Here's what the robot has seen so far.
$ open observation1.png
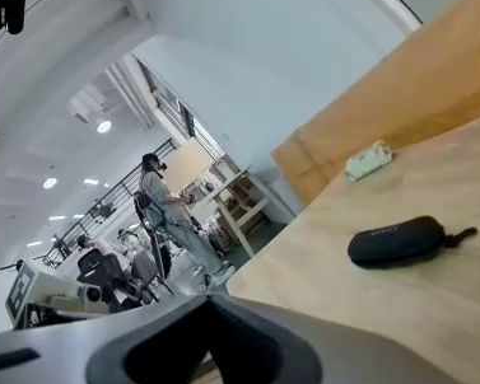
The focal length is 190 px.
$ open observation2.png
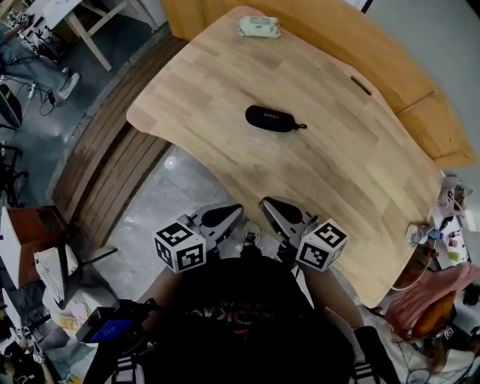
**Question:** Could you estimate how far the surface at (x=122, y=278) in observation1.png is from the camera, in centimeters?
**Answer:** 165.6 centimetres

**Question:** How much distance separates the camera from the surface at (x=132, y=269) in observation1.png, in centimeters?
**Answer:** 192.4 centimetres

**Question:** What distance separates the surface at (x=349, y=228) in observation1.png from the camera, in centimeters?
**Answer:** 45.5 centimetres

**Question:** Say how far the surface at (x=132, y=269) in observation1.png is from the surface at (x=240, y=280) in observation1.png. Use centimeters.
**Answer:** 192.2 centimetres

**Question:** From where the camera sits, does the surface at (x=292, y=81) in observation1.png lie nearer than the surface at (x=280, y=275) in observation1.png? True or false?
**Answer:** false

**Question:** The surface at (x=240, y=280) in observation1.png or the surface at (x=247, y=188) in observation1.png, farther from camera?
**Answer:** the surface at (x=247, y=188) in observation1.png

